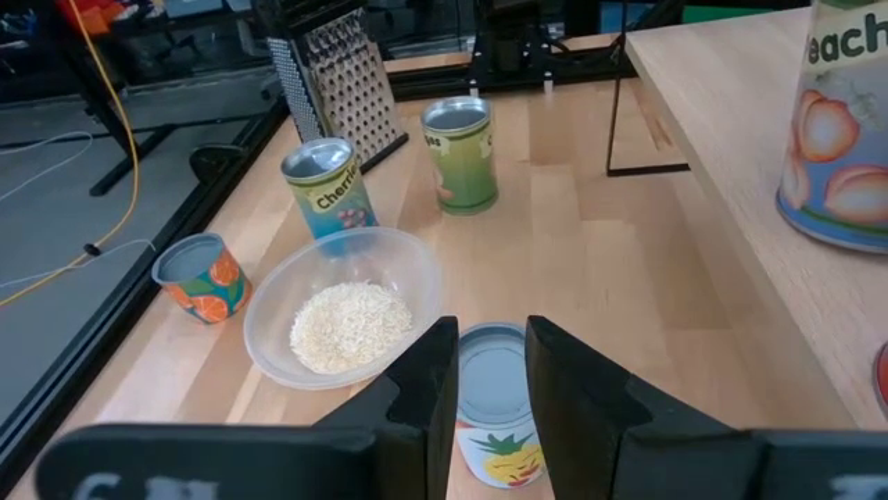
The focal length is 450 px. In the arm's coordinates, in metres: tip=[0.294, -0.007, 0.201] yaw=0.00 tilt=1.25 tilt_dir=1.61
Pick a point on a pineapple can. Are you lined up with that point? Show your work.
Pineapple can: at (489, 418)
Where the gripper would land, going straight down: below the image
Gap right in the image ≈ -0.005 m
Gap up in the image ≈ 0.052 m
Image right, in the arm's axes = (cos(yaw), sin(yaw)) = (cos(0.00), sin(0.00)) = (1.000, 0.000)
Image up, in the arm's axes = (-sin(yaw), cos(yaw)) = (0.000, 1.000)
Move = gap right * image right + gap up * image up = -0.005 * (1.000, 0.000) + 0.052 * (0.000, 1.000) = (-0.005, 0.052) m
New position = tip + move = (0.294, -0.007) + (-0.005, 0.052) = (0.289, 0.045) m
Distance to move = sqrt((-0.005)^2 + 0.052^2) = 0.052 m
Lined up (within 0.02 m)? 0.052 >= 0.02, so no
